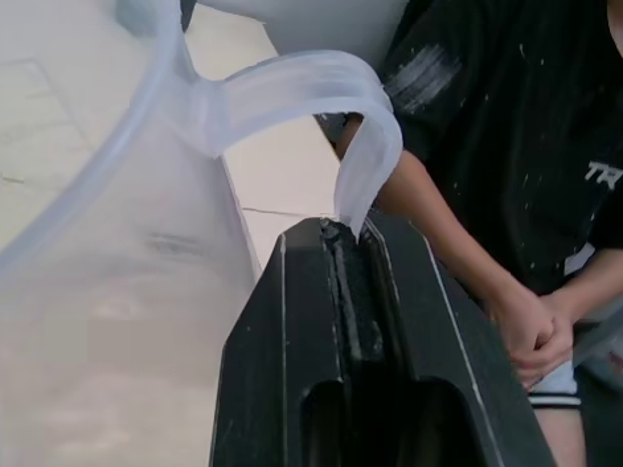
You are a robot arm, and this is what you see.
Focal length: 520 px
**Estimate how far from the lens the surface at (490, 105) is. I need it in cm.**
74.0

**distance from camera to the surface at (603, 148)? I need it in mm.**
759

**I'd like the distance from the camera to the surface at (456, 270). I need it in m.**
0.703

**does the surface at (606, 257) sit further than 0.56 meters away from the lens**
yep

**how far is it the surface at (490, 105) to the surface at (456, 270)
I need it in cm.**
24.0

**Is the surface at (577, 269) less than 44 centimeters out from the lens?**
nope

